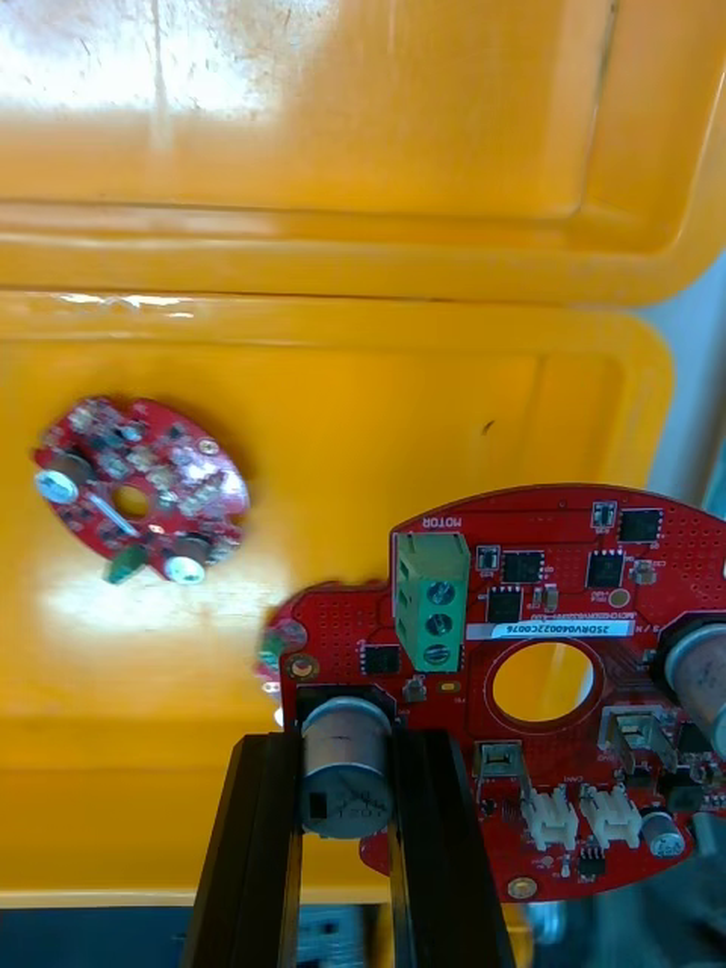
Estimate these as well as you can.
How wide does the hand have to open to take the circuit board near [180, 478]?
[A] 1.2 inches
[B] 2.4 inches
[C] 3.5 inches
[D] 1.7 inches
C
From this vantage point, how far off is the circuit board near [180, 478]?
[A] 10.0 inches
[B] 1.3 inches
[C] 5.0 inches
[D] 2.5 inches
A
